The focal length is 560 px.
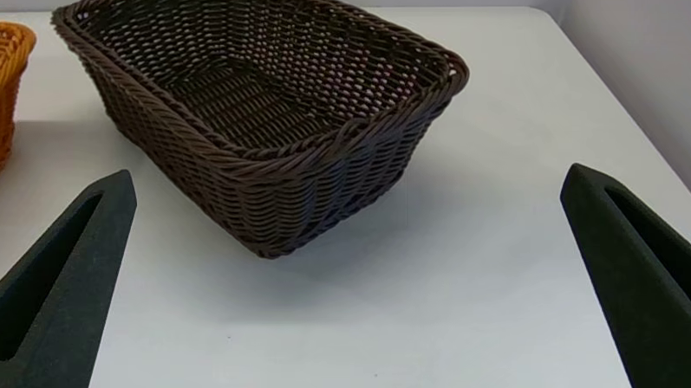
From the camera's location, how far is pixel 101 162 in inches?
18.28

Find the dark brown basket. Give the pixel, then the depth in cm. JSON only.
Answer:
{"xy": [260, 84], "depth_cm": 54.0}

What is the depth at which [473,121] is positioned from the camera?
1.729ft

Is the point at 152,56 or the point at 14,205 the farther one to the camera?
the point at 152,56

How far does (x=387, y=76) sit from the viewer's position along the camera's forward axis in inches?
17.00

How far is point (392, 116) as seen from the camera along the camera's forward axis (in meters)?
0.345

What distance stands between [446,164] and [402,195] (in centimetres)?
5.8

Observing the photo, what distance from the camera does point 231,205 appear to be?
357 millimetres

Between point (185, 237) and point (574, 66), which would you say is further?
point (574, 66)

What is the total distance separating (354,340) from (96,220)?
251mm

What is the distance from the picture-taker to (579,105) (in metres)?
0.556

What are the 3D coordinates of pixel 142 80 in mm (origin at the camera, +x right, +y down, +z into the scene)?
(-137, -76, 369)

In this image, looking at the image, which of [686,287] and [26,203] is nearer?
[686,287]

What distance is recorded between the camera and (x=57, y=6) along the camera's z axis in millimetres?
695

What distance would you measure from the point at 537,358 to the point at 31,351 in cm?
30.6

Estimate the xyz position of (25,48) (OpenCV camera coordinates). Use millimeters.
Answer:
(-249, -114, 417)

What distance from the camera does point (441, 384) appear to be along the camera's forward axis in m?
0.312

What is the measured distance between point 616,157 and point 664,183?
0.139 ft
